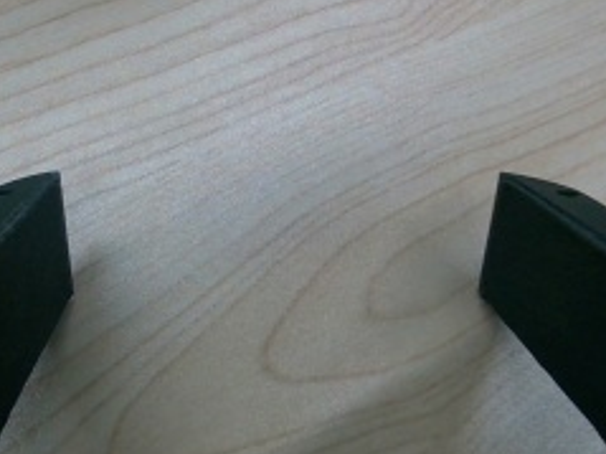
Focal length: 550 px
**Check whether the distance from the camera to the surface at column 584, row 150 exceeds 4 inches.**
Yep

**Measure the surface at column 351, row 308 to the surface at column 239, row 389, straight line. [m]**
0.028

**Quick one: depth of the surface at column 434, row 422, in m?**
0.109

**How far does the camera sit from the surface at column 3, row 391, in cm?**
7.1

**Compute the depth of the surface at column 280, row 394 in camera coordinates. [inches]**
4.2

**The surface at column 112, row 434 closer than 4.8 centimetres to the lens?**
Nope

